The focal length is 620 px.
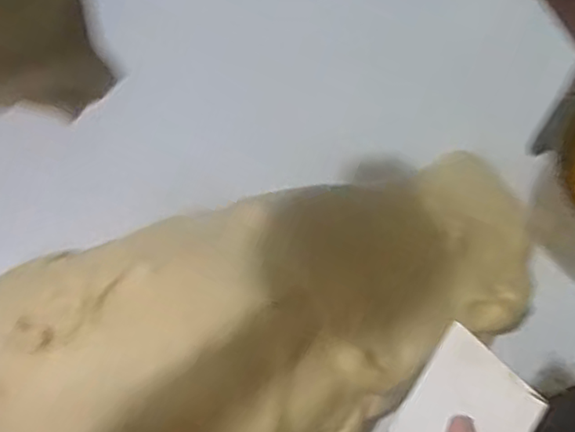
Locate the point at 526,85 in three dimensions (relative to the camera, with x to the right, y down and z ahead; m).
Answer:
(0.427, -0.233, 1.094)

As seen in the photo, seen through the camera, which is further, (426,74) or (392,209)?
(426,74)

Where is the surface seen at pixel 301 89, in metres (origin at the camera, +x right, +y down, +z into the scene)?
(0.028, -0.236, 1.166)

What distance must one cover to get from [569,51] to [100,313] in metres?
0.878

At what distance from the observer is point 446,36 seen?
1.117m

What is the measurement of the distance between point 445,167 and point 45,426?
0.559 meters

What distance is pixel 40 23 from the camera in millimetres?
259

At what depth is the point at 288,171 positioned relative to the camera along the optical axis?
3.939 feet

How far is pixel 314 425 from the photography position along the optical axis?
645 millimetres

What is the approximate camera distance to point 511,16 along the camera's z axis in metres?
1.079

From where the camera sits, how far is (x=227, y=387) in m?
0.626

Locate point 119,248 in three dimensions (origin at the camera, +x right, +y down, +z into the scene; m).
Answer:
(-0.188, 0.036, 0.705)

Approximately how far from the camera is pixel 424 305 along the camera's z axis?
26.88 inches

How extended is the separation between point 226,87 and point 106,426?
700 millimetres

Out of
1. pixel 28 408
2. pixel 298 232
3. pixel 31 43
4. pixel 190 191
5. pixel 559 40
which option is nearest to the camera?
pixel 31 43

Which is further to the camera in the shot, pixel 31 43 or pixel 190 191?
pixel 190 191

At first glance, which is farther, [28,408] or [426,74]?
[426,74]

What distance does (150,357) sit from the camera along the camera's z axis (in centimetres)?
63.5

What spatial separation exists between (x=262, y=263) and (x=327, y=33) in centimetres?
60.6

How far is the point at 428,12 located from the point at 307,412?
773mm

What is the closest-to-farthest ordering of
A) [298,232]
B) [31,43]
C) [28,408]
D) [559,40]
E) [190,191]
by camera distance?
[31,43], [28,408], [298,232], [559,40], [190,191]

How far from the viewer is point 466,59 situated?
3.679 feet
